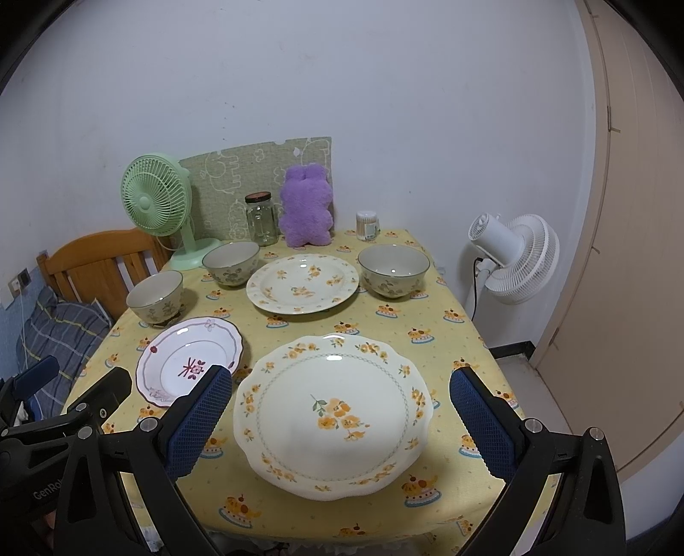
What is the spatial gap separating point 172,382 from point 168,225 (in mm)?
394

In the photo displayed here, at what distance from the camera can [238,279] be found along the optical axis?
482 millimetres

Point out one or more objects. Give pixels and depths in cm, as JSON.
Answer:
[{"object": "scalloped plate", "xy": [331, 413], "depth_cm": 27.6}]

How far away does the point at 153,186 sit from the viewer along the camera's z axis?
43.3 cm

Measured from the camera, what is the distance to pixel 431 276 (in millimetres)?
524

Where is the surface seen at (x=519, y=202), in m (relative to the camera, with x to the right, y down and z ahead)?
(0.622, -0.318, 0.723)

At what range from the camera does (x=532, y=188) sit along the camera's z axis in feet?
2.27

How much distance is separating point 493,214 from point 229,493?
95.9cm

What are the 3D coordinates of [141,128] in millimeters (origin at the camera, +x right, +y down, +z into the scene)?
(-608, -505, 511)

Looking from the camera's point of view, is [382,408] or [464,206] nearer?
[382,408]

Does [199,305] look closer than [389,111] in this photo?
Yes

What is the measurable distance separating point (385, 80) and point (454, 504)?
845 mm

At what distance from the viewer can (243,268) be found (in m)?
0.47

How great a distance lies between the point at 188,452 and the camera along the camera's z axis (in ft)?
0.21

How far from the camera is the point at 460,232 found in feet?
2.56

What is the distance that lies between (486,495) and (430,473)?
0.07 meters

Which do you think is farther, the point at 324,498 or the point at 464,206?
the point at 464,206

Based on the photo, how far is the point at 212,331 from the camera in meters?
0.37
